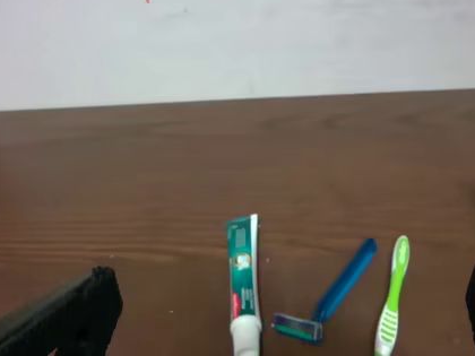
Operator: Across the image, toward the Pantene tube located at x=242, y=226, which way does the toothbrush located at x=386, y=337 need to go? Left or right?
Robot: left
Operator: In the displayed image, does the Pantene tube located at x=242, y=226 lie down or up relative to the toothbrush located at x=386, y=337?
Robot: up
